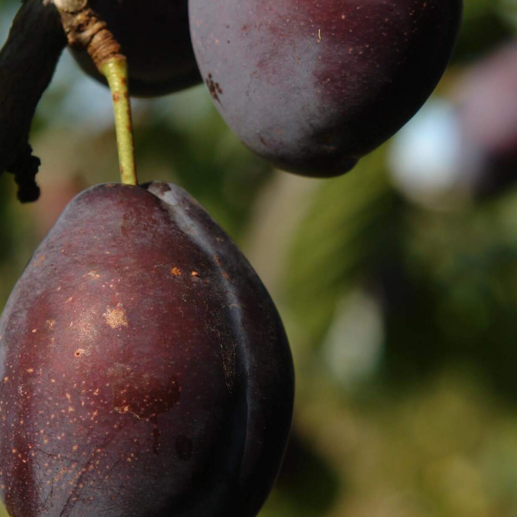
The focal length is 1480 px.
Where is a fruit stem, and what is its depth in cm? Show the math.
Location: (122, 114)
Edges: (114, 56), (130, 184)
Size in pixels = sqrt((130 - 114)^2 + (184 - 56)^2) = 129 px
Real size ≈ 1.6 cm
Distance from the camera = focal length * real size / size in pixels = 1480 * 1.6 / 129 = 18.4 cm
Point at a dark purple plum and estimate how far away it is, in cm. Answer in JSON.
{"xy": [137, 391], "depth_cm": 17.5}
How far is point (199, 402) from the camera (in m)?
0.177
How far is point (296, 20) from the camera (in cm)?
18.6
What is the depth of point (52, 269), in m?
0.183
